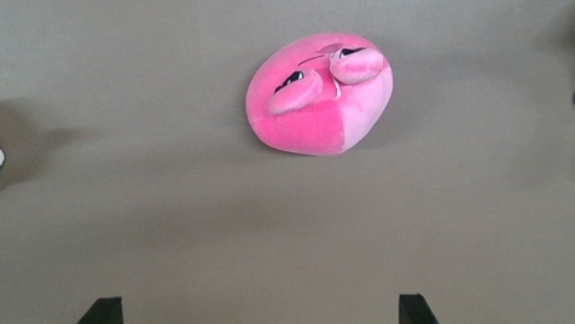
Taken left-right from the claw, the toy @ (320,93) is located 0.044 m to the right.
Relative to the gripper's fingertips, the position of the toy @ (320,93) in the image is higher.
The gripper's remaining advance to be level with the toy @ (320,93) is 0.355 m.
